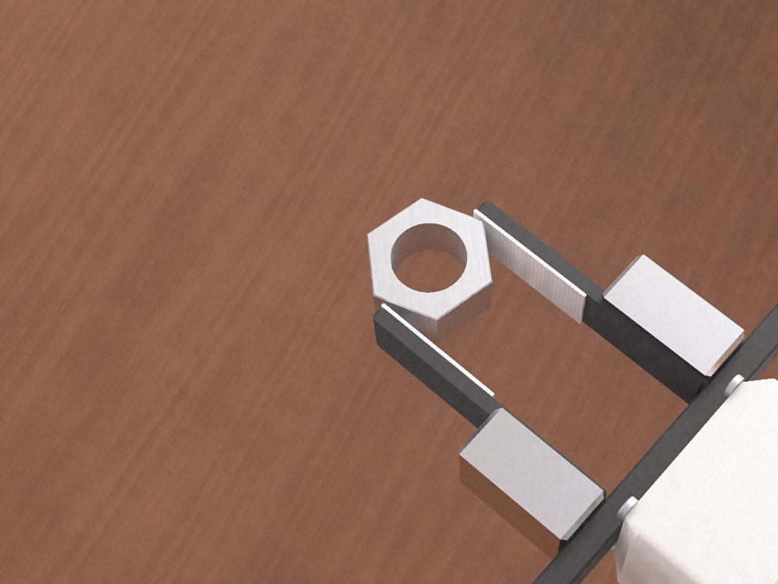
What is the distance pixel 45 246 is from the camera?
1164mm

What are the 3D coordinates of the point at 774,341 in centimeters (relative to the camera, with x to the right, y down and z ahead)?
(8.1, 1.0, 32.4)

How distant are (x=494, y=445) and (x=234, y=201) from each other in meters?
0.88

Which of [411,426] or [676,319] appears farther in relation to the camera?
[411,426]

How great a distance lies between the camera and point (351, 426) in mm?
1109

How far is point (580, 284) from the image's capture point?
1.081 feet

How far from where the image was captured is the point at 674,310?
0.32m

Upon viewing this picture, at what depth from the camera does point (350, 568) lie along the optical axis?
3.520ft

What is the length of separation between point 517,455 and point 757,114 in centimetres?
92.9

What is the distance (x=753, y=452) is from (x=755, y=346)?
29 millimetres

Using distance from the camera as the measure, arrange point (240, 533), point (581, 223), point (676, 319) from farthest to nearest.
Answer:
point (581, 223)
point (240, 533)
point (676, 319)

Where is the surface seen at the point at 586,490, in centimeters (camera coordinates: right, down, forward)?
(3.9, 4.0, 30.9)

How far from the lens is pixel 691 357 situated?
319 mm

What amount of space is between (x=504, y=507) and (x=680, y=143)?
90.0 cm

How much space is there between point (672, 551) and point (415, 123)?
0.92 metres

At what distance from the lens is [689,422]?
0.32 metres

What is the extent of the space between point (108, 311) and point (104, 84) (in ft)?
0.62

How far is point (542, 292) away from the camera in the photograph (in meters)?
0.34

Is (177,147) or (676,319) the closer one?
(676,319)

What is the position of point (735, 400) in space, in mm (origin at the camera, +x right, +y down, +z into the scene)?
(69, 22, 310)

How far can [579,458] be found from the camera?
3.597 ft

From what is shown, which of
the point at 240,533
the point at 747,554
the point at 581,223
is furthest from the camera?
the point at 581,223

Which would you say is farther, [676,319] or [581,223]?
[581,223]
